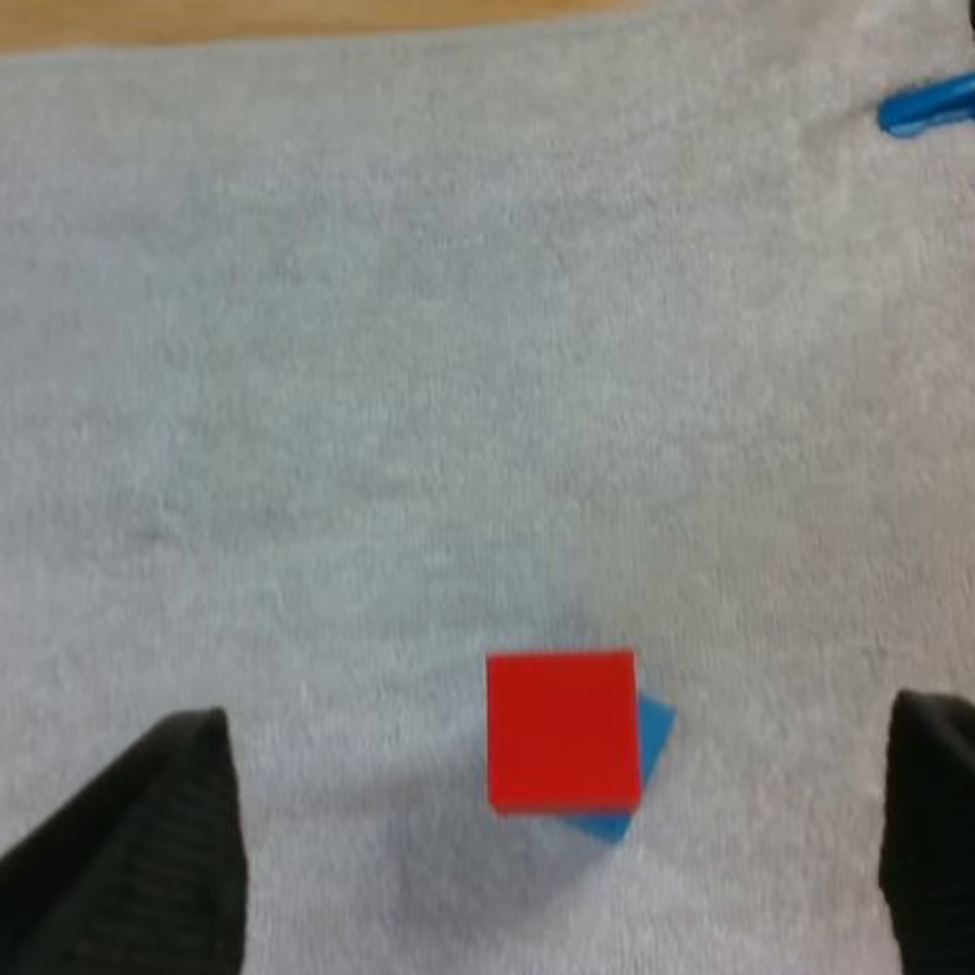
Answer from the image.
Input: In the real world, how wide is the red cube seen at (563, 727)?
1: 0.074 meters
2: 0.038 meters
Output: 2
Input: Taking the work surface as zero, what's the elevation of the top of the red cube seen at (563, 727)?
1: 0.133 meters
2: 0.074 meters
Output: 2
